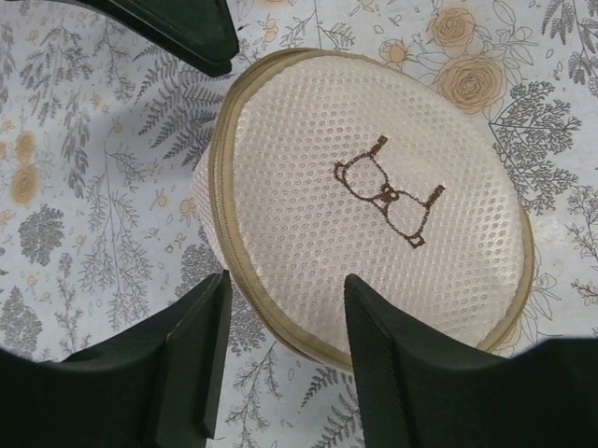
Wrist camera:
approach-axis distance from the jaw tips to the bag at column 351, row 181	5 cm
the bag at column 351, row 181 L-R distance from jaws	3 cm to the right
